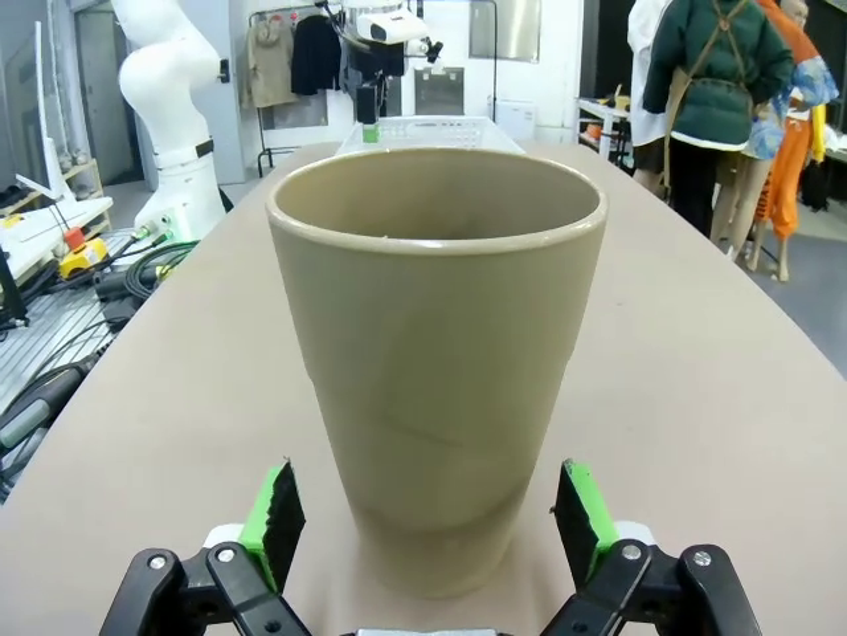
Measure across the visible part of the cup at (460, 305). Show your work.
True size ≈ 12.9 cm
Edges: (420, 149), (514, 514)
Size in the image = √((514 − 420)² + (514 − 149)²) = 377 px
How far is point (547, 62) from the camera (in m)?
3.515
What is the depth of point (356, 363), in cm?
10.7
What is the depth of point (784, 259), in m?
2.241
